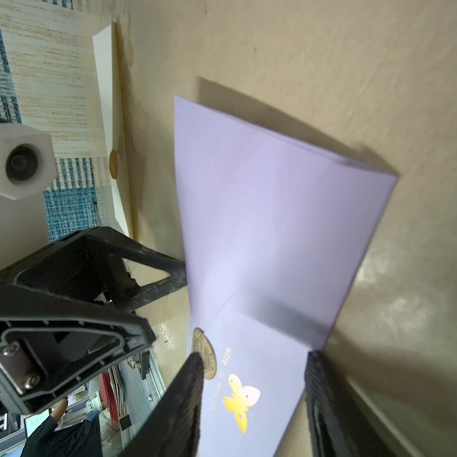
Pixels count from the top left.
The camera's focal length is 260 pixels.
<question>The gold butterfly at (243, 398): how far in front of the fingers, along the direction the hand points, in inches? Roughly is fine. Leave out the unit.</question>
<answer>1</answer>
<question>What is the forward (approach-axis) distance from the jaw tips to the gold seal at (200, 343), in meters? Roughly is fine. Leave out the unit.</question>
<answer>0.06</answer>
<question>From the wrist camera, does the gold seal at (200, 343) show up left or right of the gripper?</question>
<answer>left</answer>
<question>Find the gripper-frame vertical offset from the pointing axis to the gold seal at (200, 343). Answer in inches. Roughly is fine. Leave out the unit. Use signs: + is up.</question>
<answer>-2</answer>
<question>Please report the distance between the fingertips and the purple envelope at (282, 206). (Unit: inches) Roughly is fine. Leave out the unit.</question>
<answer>2</answer>
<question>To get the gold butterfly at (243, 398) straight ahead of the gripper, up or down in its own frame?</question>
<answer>down</answer>
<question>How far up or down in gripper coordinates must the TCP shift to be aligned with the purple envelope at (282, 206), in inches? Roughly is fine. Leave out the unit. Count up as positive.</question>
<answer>2</answer>
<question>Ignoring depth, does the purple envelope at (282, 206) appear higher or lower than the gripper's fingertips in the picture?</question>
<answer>higher</answer>
